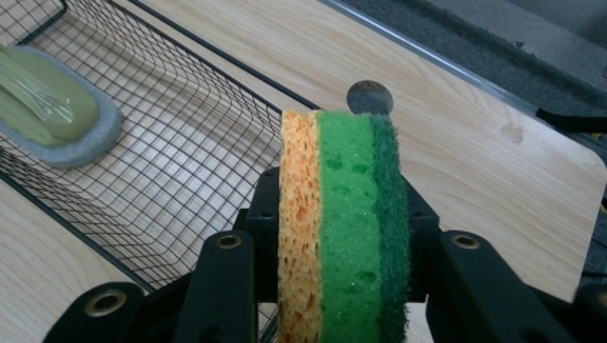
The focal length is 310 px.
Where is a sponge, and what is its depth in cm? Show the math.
Pixel: (344, 220)
Edge pixels: (281, 226), (407, 226)
Size in the image = 407 - 281 = 126 px
Physical size ≈ 2.7 cm
Distance = focal length * physical size / size in the image = 310 * 2.7 / 126 = 6.6 cm
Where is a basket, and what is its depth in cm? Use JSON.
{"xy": [161, 193], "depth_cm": 27.6}
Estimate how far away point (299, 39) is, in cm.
34.3
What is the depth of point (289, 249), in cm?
6.7
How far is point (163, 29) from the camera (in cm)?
33.7
